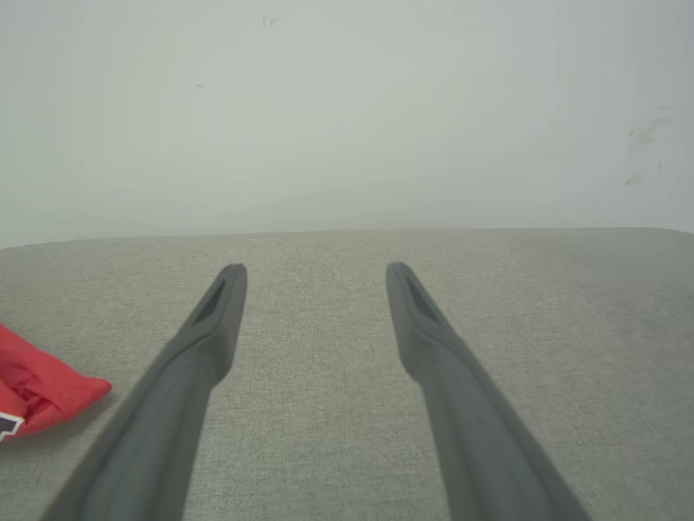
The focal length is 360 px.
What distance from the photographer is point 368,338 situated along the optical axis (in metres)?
0.288

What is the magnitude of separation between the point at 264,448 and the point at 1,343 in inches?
7.52

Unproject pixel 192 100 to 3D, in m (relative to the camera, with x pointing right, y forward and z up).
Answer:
(-0.241, 0.527, 0.249)

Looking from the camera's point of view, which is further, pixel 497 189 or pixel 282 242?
pixel 497 189

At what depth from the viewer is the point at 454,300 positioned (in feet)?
1.113

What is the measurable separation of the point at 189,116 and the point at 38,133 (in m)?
0.239

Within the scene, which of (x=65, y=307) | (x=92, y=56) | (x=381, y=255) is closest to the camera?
(x=65, y=307)

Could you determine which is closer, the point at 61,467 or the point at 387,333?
the point at 61,467

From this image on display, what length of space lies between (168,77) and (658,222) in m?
1.046

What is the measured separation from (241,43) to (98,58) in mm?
210

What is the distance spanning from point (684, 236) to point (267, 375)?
67.7 centimetres

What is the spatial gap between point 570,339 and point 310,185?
45.9 centimetres

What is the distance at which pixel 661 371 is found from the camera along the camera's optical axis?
11.06 inches

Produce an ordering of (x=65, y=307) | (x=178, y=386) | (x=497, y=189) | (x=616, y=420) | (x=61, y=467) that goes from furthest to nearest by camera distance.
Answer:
(x=497, y=189) > (x=65, y=307) > (x=616, y=420) > (x=61, y=467) > (x=178, y=386)

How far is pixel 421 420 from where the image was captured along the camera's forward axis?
0.232 metres

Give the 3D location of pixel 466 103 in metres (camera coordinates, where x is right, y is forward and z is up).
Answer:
(0.204, 0.604, 0.270)

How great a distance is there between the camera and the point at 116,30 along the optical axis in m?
0.463

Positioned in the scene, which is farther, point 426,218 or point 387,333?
point 426,218

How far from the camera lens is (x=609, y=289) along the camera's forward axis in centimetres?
37.8

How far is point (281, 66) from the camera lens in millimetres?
527

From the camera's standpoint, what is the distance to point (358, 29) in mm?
519

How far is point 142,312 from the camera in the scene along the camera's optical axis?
29.8 cm

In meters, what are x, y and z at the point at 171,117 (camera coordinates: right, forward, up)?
(-0.278, 0.535, 0.226)
